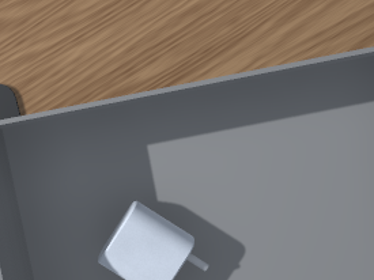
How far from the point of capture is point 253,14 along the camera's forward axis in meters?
0.314

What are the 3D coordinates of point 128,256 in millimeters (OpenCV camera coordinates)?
(-32, 63, 281)

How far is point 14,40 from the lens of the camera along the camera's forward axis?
300 millimetres

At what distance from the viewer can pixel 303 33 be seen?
0.317 metres

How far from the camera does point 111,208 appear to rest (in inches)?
11.97

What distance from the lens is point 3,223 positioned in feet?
0.854

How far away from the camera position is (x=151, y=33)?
0.308m

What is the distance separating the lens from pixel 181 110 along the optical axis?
30.6cm

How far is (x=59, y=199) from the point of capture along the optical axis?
301 millimetres

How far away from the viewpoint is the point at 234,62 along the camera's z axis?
1.029 ft
